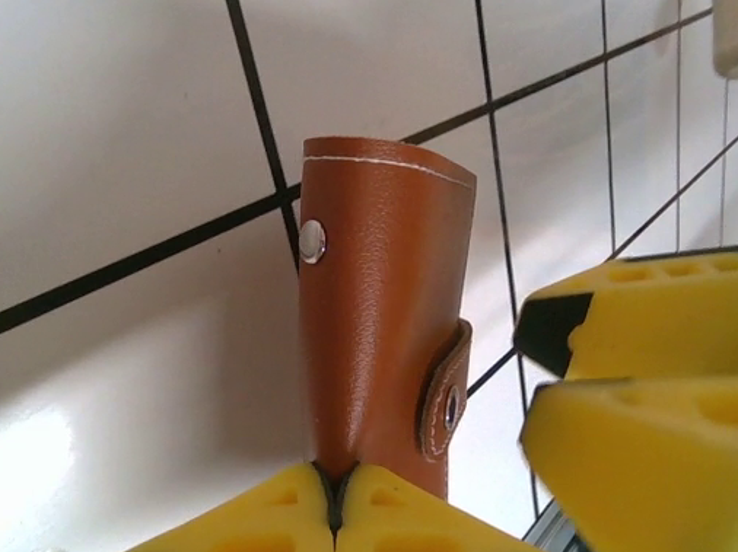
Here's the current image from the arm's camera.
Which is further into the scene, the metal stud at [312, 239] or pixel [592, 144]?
pixel [592, 144]
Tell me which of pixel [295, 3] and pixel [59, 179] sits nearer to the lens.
pixel [59, 179]
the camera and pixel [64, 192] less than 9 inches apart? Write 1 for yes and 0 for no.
1
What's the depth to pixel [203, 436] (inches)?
approximately 5 inches
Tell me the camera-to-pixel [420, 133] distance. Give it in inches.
approximately 7 inches
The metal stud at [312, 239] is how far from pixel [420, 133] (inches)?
approximately 4 inches
